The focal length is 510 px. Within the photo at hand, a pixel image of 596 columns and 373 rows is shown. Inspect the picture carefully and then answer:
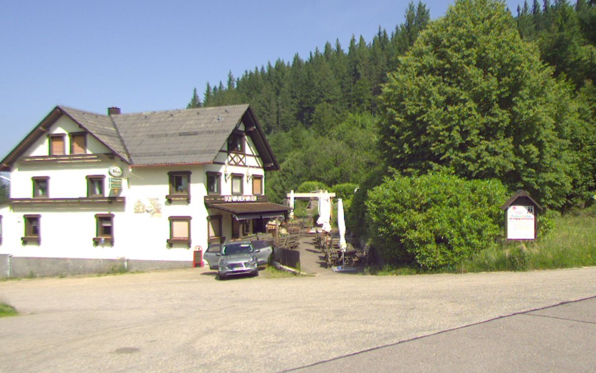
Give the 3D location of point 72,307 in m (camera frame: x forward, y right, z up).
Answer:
(20.64, -8.49, -4.45)

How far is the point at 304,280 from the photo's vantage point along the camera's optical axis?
1970 cm

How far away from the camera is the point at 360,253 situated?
81.4 ft

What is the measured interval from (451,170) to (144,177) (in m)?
19.5

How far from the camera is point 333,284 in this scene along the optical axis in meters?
16.4

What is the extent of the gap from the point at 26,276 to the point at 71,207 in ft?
17.8

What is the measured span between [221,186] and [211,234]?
9.75 ft

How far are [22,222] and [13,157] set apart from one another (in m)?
4.17

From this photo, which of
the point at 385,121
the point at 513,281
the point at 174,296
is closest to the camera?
the point at 513,281

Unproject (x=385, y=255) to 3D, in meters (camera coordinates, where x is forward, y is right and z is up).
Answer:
(19.94, 3.52, -2.66)

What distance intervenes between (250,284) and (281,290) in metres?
3.81

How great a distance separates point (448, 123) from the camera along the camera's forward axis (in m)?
21.1

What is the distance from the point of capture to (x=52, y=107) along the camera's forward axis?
34.3 metres

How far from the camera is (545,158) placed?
22.4 m

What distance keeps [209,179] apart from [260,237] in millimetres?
6580

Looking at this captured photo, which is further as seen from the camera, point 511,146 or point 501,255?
point 511,146

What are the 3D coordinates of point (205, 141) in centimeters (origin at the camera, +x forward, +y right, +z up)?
(3164, -546, 263)

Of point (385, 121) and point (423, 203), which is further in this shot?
point (385, 121)

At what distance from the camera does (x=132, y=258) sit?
3267cm

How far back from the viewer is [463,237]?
17282 mm

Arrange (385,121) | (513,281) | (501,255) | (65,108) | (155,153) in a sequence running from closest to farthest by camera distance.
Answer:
1. (513,281)
2. (501,255)
3. (385,121)
4. (155,153)
5. (65,108)

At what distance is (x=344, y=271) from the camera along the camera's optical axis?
22124 millimetres

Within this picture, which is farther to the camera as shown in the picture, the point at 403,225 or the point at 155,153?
the point at 155,153
